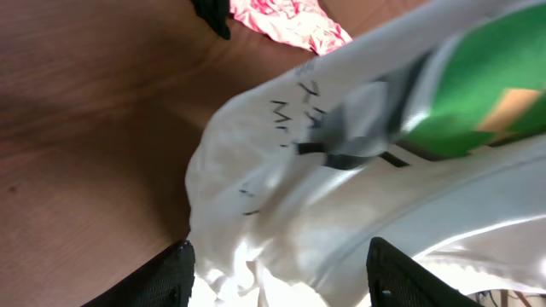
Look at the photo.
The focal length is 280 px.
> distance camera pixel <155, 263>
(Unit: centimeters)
That's 7.3 centimeters.
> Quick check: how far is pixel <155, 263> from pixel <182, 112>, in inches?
Estimated: 14.0 inches.
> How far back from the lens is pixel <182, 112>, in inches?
Roughly 15.8 inches.
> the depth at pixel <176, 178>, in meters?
Pixel <176, 178> sits about 0.364 meters away.
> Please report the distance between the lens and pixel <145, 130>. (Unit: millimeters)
Close to 361 millimeters.
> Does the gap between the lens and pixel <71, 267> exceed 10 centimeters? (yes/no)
yes
